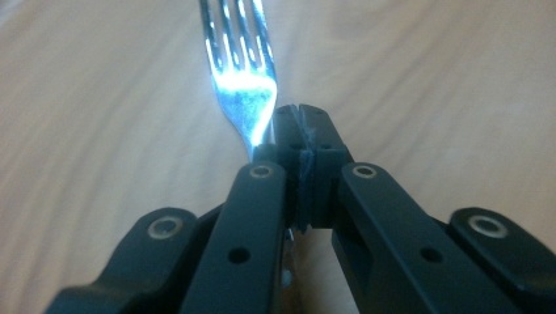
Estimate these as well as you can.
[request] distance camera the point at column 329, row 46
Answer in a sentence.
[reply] Measured from the camera, the point at column 329, row 46 is 116 millimeters away.
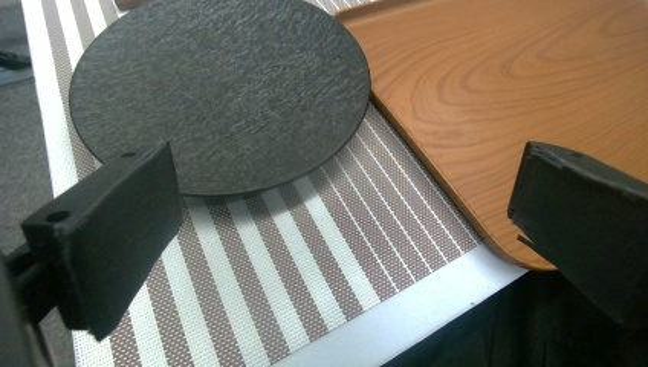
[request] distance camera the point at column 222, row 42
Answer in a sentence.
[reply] Measured from the camera, the point at column 222, row 42 is 269 millimeters away.
